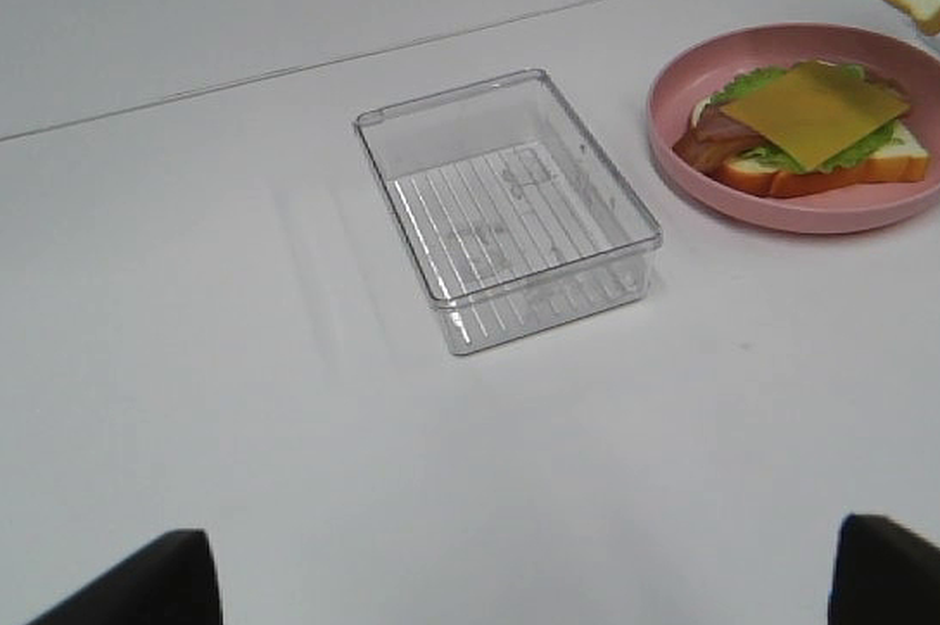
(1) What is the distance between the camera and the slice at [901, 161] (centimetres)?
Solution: 53.1 centimetres.
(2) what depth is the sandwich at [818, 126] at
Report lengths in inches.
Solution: 21.1 inches.
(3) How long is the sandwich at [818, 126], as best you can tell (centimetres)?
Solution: 14.5 centimetres.
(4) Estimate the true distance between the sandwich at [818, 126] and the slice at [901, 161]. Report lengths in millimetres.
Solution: 54 millimetres.
